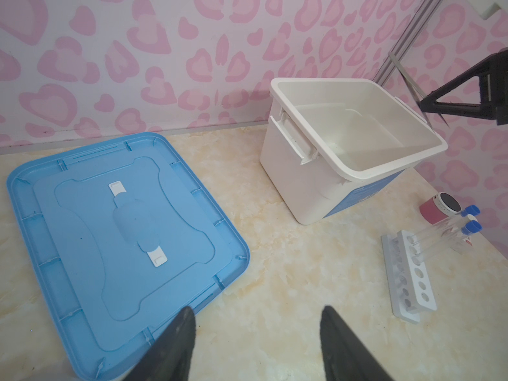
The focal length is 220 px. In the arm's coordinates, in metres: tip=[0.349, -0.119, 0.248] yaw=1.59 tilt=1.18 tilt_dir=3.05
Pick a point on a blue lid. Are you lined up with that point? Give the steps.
Blue lid: pixel (137, 247)
Going straight down, the gripper lands at: (202, 366)
Error right in the picture ≈ -0.116 m
Error up in the picture ≈ 0.133 m
Picture right, in the arm's axes = (cos(yaw), sin(yaw)) = (cos(1.59), sin(1.59)) = (-0.019, 1.000)
Picture up, in the arm's axes = (-sin(yaw), cos(yaw)) = (-1.000, -0.019)
Move = error right * picture right + error up * picture up = -0.116 * (-0.019, 1.000) + 0.133 * (-1.000, -0.019) = (-0.131, -0.119) m
New position = tip + move = (0.349, -0.119) + (-0.131, -0.119) = (0.218, -0.238) m
Distance to move = sqrt((-0.131)^2 + (-0.119)^2) = 0.177 m
Lined up (within 0.02 m)? 0.177 >= 0.02, so no
